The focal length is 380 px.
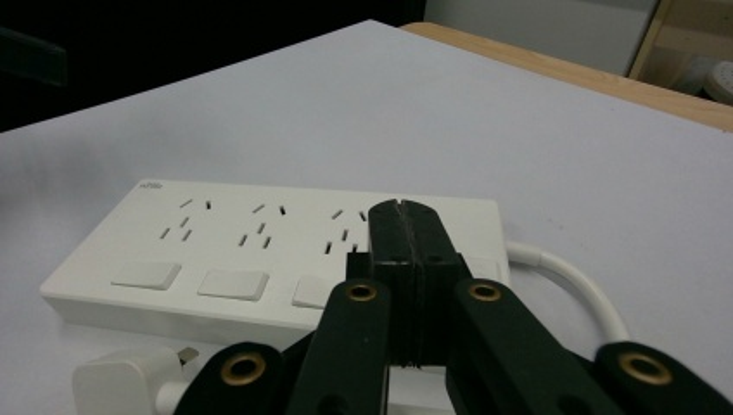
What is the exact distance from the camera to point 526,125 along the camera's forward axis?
0.962 ft

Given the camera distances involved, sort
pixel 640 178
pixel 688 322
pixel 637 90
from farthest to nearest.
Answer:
pixel 637 90 → pixel 640 178 → pixel 688 322

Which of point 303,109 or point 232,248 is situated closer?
point 232,248

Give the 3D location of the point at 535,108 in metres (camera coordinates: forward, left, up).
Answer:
(0.312, -0.141, 0.082)

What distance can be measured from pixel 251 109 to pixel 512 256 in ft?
0.846

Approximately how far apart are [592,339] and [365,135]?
0.201m

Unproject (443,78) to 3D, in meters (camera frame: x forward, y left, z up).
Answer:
(0.362, -0.075, 0.124)

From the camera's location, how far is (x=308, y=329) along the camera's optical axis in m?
0.150

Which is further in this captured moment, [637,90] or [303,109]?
[637,90]

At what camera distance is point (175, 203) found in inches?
8.25

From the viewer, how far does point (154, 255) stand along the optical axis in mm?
182

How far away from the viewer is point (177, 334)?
0.560 ft

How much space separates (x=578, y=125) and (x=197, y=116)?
31.7 centimetres

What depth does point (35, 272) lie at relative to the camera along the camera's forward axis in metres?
0.208

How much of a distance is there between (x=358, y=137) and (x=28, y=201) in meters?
0.235

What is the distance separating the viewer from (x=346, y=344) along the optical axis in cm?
5.6

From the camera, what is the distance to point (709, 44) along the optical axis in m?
1.012

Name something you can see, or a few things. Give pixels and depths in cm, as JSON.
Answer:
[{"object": "white plug", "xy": [130, 381], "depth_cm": 12.5}, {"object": "white power strip", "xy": [260, 248], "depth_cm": 18.1}]
